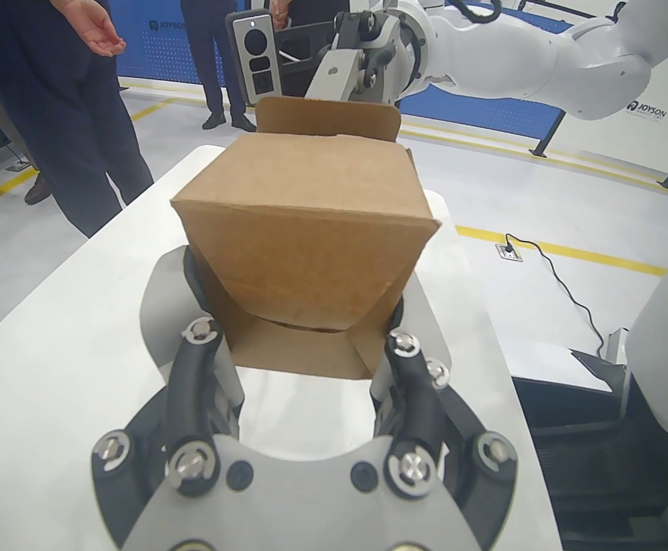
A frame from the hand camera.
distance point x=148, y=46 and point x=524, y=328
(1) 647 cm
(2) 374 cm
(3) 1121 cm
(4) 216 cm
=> (2)
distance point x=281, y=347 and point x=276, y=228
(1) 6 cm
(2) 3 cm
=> (1)
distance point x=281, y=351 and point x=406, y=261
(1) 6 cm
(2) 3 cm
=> (1)
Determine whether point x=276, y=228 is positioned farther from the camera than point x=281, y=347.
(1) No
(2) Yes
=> (1)
